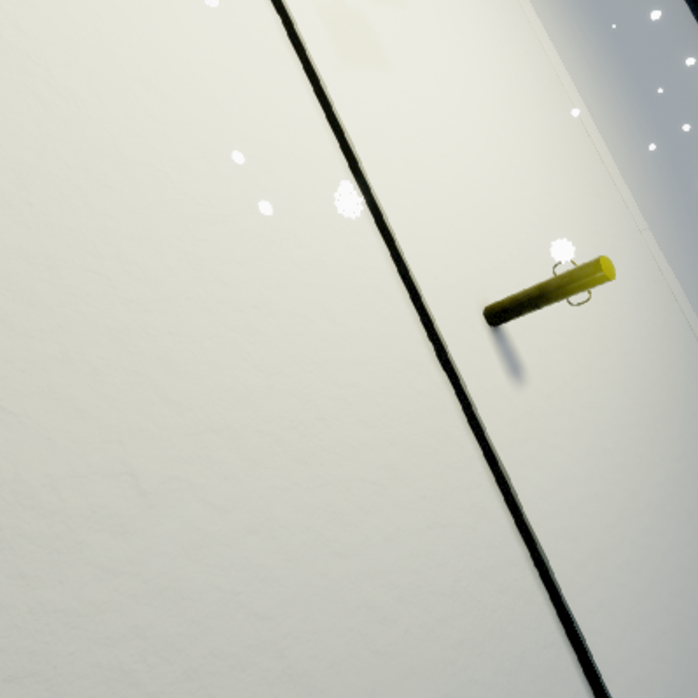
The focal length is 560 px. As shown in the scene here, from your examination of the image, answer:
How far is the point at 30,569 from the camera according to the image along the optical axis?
2.67 metres

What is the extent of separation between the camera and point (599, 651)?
472cm

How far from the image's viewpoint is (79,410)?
2966mm

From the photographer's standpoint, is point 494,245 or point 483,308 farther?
point 494,245

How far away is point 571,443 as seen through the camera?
17.6 ft

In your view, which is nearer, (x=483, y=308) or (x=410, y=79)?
(x=483, y=308)

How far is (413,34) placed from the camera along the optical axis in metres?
5.96

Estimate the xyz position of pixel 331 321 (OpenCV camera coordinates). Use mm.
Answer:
(-137, -230, 4218)

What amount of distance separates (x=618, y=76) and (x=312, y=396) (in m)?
10.4

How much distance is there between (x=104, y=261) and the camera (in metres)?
3.26

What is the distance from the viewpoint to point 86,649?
2.72 metres

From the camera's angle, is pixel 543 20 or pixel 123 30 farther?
pixel 543 20

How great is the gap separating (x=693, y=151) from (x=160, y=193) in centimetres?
1256

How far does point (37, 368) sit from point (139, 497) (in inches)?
34.2

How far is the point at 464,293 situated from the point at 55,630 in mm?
3855

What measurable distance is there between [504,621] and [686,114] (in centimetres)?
1299

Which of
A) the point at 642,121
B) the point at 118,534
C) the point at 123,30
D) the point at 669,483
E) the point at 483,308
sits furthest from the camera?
the point at 642,121

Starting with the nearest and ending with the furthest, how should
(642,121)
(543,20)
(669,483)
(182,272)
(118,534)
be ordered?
(118,534)
(182,272)
(669,483)
(543,20)
(642,121)

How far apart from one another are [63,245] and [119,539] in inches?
64.9

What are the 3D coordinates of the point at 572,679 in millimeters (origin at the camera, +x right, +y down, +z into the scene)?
(1729, 2533, 4669)

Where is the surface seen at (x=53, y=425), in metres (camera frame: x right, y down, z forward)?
(-1.52, 0.38, 2.87)

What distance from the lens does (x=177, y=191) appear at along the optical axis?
370 cm

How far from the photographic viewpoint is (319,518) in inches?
145
